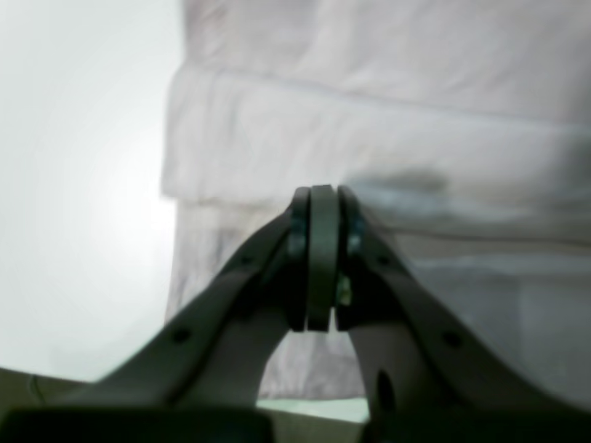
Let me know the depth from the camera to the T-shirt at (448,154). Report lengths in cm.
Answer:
about 15.5 cm
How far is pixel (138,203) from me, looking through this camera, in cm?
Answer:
about 19.6 cm
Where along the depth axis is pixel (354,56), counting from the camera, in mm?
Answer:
about 157 mm
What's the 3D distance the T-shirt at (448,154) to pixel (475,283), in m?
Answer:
about 0.067 m
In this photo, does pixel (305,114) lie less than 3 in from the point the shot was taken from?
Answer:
no
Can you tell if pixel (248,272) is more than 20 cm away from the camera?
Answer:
no
